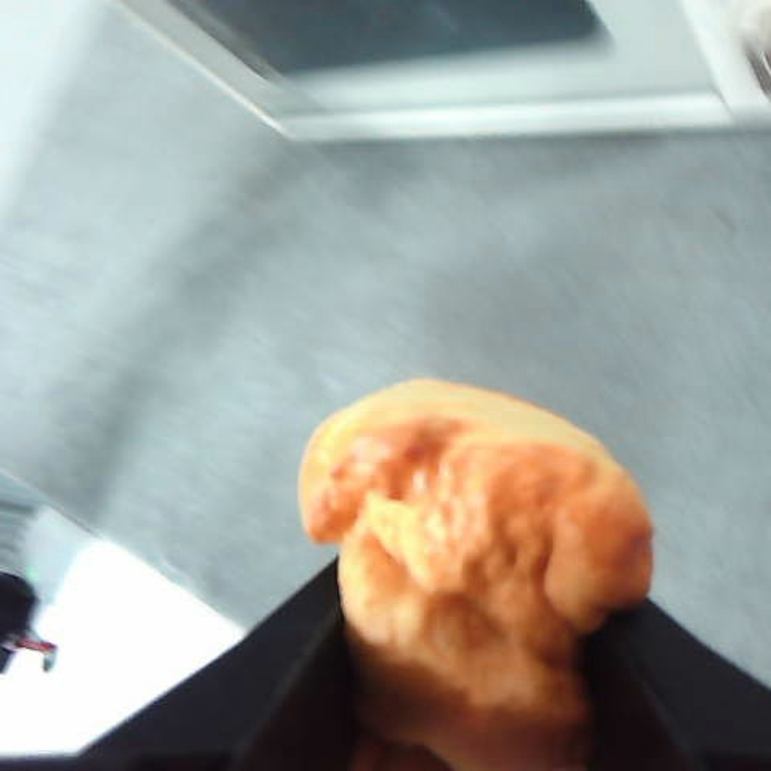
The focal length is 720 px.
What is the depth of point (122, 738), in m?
0.069
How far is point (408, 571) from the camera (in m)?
0.087
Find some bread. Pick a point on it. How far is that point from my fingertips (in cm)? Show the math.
Where the fingertips would meet: at (468, 557), depth ~ 12.3 cm
Bread: at (476, 530), depth ~ 8.4 cm
Ahead = object depth - fingertip depth = 8.4 - 12.3 = -3.9 cm
Right of the fingertips ~ 0.1 cm
Down from the fingertips ~ -1.3 cm
Distance = sqrt(ahead**2 + right**2 + down**2) = sqrt((-3.9)**2 + 0.1**2 + (-1.3)**2) = 4.1 cm
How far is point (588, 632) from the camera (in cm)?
8.9
